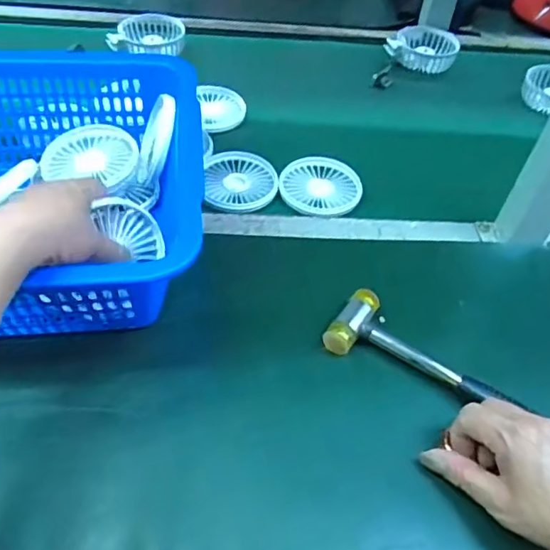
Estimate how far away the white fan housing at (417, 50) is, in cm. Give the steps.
Edge pixels: (386, 38), (457, 57)
True size ≈ 10.6 cm
Size in pixels = √((457 - 386)² + (57 - 38)²) = 73 px
Focal length ≈ 540 px
Depth = focal length × true size / size in pixels = 540 × 10.6 / 73 = 78.4 cm
